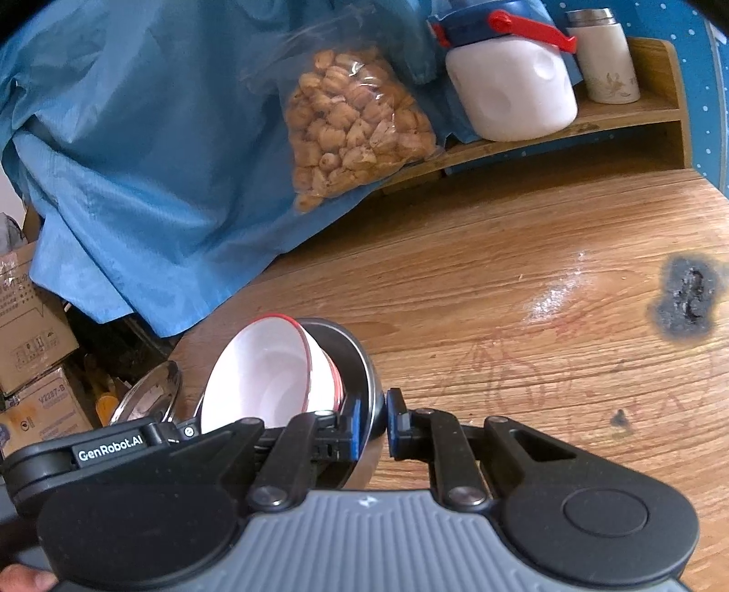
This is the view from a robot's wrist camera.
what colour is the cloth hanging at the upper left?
blue
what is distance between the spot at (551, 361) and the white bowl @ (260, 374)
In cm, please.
approx 16.0 cm
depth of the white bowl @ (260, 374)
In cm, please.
It's about 16.2 cm away.
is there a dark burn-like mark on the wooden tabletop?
yes, on the right side
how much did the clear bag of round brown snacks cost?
i can't tell the price of the bag from this photo.
